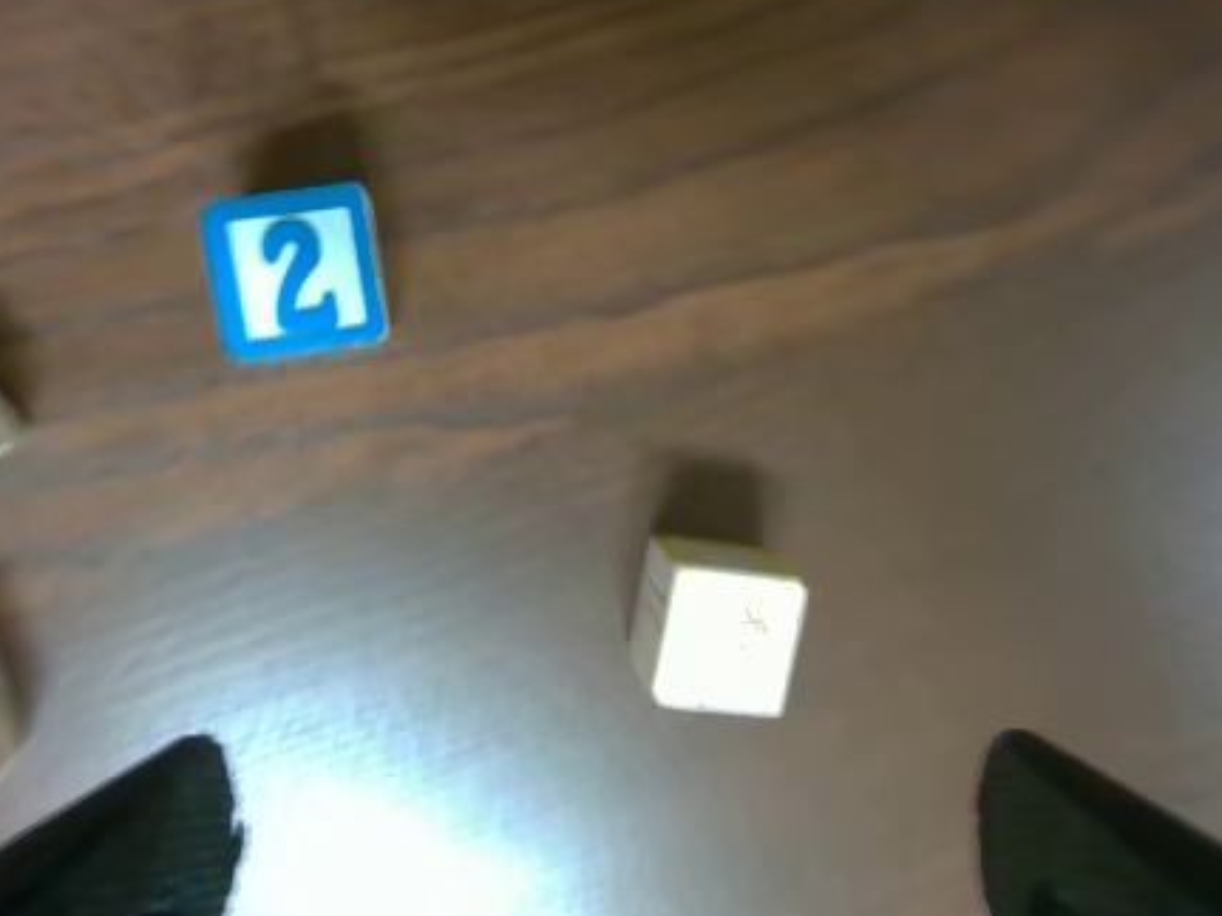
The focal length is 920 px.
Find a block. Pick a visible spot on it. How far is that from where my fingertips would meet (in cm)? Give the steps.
Where the fingertips would meet: pixel (593, 804), depth ≈ 9.5 cm
Block: pixel (721, 602), depth ≈ 19.7 cm
Ahead = object depth − fingertip depth = 19.7 − 9.5 = 10.2 cm
Right of the fingertips ≈ 2.7 cm
Down from the fingertips ≈ -0.6 cm
Distance = √(ahead² + right² + down²) = √(10.2² + 2.7² + (-0.6)²) = 10.6 cm
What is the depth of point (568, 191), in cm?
20.6
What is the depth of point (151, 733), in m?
0.21
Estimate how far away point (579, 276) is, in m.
0.21
